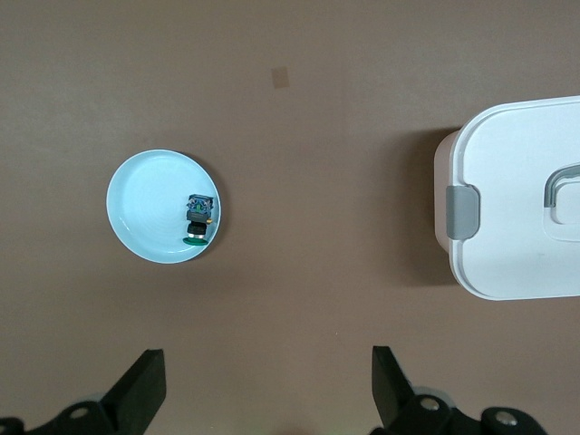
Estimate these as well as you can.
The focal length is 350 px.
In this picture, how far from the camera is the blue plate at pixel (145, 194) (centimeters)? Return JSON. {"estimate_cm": 57.2}
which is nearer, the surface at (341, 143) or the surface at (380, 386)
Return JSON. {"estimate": "surface at (380, 386)"}
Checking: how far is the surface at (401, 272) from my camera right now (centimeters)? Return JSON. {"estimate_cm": 58.8}
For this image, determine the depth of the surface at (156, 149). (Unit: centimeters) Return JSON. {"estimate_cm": 56.1}
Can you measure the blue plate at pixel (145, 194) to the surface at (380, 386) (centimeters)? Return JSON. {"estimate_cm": 52.8}
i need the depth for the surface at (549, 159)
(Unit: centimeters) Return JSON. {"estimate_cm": 39.6}
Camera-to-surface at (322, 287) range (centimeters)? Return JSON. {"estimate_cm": 59.8}
